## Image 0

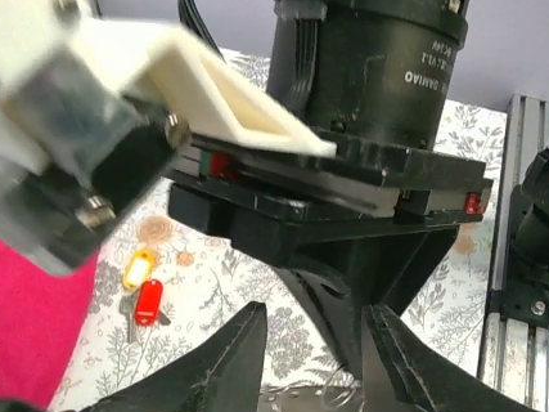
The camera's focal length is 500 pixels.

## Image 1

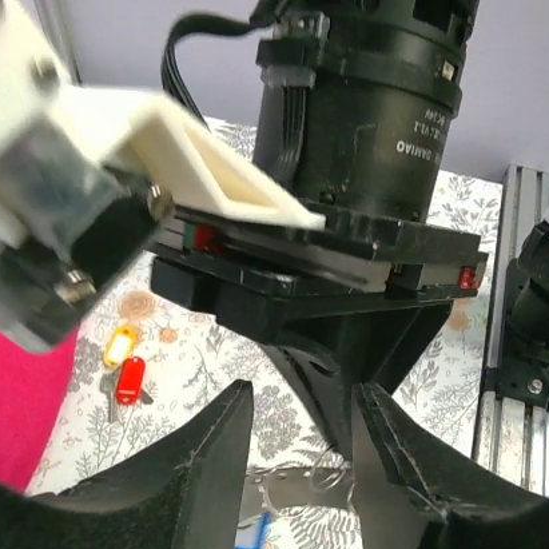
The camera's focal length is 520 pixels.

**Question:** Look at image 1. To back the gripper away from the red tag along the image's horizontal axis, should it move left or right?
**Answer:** right

